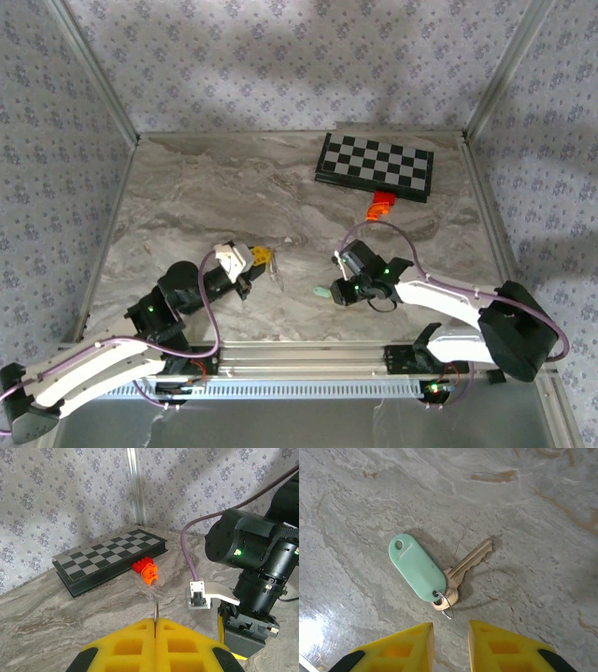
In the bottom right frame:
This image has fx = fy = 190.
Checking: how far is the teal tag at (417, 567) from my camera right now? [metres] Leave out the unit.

0.115

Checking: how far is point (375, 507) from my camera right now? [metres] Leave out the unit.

0.124

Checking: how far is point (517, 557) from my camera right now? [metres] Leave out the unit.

0.099

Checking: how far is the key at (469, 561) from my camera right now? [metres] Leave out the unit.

0.107

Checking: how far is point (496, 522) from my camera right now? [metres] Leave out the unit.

0.100

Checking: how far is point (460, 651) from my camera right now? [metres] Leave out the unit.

0.116

